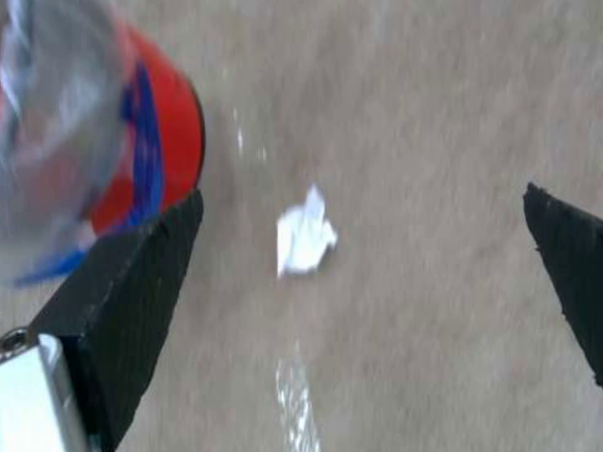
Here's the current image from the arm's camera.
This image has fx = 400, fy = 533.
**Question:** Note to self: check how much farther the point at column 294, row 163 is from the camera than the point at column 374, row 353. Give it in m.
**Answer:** 0.12 m

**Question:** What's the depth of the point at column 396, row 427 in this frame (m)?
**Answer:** 0.43 m

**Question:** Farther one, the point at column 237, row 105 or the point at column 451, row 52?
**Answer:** the point at column 237, row 105

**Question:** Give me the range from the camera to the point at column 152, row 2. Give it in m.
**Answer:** 0.83 m

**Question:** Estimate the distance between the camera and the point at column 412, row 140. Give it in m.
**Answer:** 0.51 m

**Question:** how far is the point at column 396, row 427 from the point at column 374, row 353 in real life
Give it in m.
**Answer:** 0.06 m

